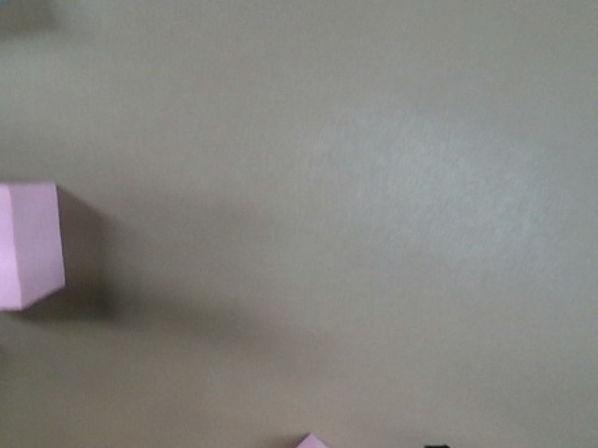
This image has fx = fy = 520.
Looking through the camera, pixel (165,118) is about 320 mm away.
Relative to the camera, pixel (37,34) sits at a depth of 313 mm.
The z-distance from the camera to pixel (554,142) is 337 mm.
The range from the camera to pixel (452,54) is 329 mm.
The depth of pixel (369,118) is 328 mm.
The distance of pixel (189,285) from pixel (369,118) is about 153 mm.
